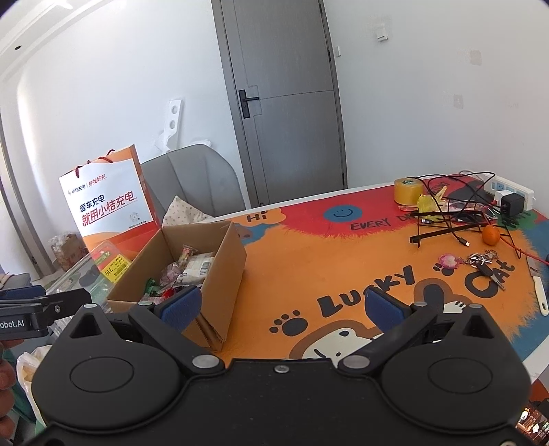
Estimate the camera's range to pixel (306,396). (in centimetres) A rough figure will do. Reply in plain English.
The distance between the camera and pixel (306,396) comes out to 5 cm.
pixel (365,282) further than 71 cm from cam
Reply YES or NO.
NO
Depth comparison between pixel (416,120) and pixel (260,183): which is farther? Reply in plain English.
Of the two, pixel (416,120) and pixel (260,183), the farther is pixel (260,183).
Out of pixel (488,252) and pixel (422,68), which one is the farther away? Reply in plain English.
In this photo, of pixel (488,252) and pixel (422,68), the more distant one is pixel (422,68).
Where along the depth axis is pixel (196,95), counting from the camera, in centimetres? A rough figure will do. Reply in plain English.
From the viewpoint of this photo, pixel (196,95) is 172 cm away.
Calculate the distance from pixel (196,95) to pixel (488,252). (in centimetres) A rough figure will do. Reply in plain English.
Pixel (488,252) lies at a distance from pixel (196,95) of about 202 cm.
